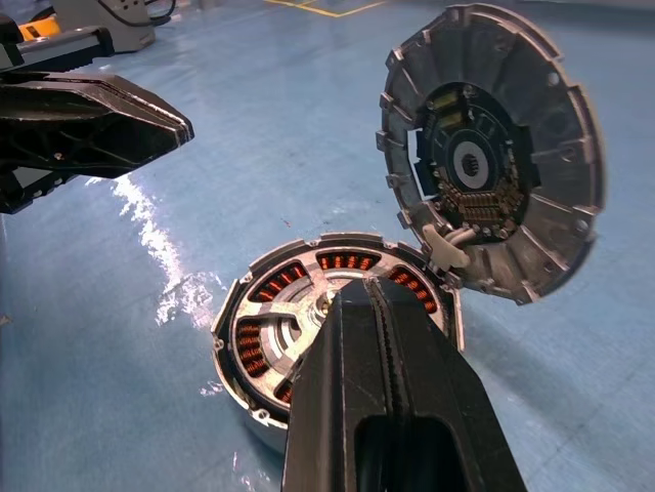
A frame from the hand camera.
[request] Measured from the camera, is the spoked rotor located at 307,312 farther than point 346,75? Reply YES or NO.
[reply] NO
